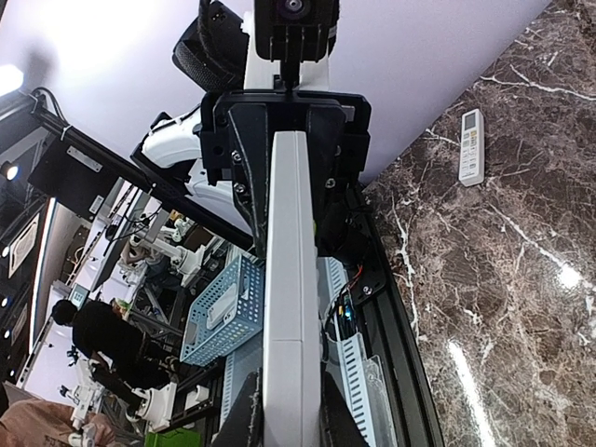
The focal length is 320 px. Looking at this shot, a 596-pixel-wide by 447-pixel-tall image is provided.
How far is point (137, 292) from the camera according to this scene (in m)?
3.280

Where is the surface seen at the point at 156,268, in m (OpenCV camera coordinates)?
(-1.444, 0.488, 3.266)

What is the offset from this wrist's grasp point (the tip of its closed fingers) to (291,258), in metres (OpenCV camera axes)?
(0.000, -0.041, 0.006)

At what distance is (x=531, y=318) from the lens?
25.7cm

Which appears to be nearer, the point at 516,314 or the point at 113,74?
the point at 516,314

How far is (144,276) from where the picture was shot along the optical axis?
128.46 inches

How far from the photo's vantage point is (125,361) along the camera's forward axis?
7.109 feet

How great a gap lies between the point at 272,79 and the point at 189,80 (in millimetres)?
469

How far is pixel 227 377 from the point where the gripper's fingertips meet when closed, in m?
0.693

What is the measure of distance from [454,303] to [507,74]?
1.393 feet

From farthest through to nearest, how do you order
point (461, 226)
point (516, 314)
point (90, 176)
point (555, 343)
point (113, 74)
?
point (90, 176), point (113, 74), point (461, 226), point (516, 314), point (555, 343)

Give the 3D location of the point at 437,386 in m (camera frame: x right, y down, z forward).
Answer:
(0.171, 0.186, 0.308)

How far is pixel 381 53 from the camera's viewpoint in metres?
0.531

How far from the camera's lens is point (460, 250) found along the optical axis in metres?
0.383

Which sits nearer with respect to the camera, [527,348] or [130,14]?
[527,348]

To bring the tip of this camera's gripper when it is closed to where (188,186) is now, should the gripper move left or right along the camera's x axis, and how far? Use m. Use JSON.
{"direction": "left", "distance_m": 0.163}

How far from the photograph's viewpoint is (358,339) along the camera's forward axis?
0.450 m

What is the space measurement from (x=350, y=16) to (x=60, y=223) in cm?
587.3

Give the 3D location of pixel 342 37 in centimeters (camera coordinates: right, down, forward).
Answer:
(9.8, -34.3, 51.4)

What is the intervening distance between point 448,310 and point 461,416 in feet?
0.441

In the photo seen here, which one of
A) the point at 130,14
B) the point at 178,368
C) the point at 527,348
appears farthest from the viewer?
the point at 178,368

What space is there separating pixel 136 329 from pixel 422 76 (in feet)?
8.937

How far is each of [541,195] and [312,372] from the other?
0.392m

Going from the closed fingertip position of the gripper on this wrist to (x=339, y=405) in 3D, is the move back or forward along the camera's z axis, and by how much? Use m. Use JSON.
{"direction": "back", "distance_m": 0.023}

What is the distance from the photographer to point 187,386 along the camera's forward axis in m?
0.803

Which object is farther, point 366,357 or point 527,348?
point 366,357

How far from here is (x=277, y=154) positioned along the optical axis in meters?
0.131
